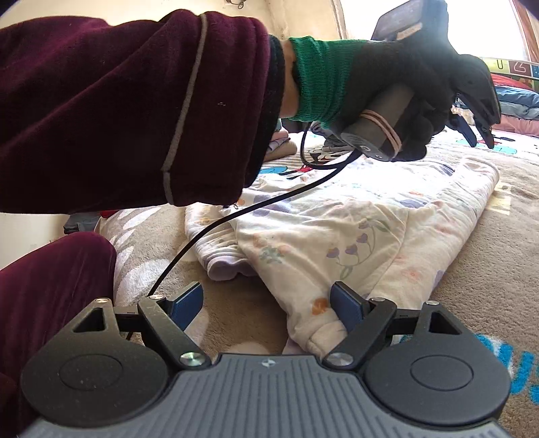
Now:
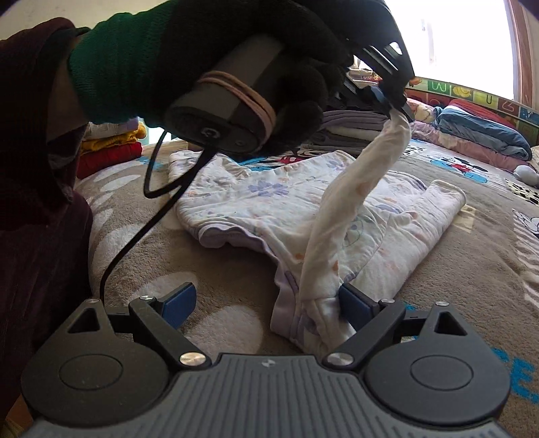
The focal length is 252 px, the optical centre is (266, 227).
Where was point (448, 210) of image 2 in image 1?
[479, 192]
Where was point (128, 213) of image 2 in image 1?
[147, 249]
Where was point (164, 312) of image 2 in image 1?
on the gripper
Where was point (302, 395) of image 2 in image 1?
on the gripper
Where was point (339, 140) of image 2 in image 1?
hidden
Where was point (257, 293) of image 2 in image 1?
[270, 326]
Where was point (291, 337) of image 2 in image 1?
hidden
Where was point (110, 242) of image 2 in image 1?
[129, 281]
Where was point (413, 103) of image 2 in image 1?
hidden
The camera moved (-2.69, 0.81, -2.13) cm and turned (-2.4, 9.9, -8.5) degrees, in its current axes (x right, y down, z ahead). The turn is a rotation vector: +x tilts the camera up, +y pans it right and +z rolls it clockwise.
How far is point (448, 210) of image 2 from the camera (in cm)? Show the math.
In image 1: (479, 192)
Lens distortion: too large to triangulate
Depth ≈ 25.0 cm
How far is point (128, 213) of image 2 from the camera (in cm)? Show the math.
In image 1: (147, 249)
Lens distortion: too large to triangulate
Depth ≈ 28.2 cm
